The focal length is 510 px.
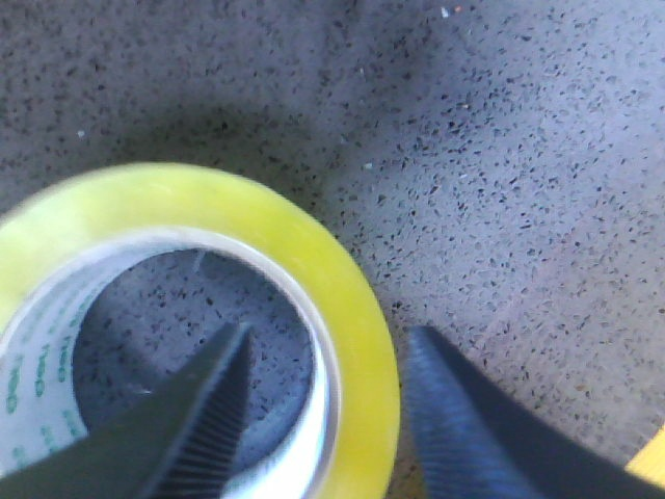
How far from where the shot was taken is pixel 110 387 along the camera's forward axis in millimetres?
162

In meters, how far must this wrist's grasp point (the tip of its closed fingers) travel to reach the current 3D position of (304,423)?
0.042

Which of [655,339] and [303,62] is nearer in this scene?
[303,62]

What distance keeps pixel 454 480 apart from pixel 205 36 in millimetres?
146

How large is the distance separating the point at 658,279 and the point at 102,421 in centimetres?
20.3

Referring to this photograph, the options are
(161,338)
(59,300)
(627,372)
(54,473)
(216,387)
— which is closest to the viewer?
(54,473)

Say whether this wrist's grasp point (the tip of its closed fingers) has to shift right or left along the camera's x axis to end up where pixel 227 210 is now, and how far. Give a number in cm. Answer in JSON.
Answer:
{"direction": "left", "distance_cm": 2.6}

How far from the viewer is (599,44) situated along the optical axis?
0.192m

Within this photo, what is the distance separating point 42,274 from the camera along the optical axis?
111 millimetres

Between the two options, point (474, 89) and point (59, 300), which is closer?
point (59, 300)

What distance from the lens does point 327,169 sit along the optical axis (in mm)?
175

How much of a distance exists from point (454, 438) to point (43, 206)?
98 mm

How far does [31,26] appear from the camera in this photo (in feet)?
0.522

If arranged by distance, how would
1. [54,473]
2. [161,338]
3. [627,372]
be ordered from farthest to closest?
1. [627,372]
2. [161,338]
3. [54,473]

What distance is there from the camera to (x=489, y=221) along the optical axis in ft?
0.609

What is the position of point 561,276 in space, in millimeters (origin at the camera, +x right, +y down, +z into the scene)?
(86, 14, 191)

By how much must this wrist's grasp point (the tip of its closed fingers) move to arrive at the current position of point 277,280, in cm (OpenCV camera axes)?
(-1.5, -2.2, 0.1)

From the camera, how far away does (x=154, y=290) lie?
165 millimetres

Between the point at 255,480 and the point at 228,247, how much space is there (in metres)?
0.075

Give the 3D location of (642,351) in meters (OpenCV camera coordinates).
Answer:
(0.119, 0.043, 0.196)

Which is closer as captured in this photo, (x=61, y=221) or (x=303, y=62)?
(x=61, y=221)

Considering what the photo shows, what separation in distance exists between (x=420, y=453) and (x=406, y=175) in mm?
93

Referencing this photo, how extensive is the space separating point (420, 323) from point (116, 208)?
0.111 meters

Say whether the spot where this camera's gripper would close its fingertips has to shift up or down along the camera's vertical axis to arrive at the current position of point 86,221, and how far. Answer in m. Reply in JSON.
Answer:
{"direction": "up", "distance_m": 0.035}

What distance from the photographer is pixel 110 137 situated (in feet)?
0.537

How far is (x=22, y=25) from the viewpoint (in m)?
0.158

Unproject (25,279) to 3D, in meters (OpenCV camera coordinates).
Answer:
(-0.065, 0.009, 0.111)
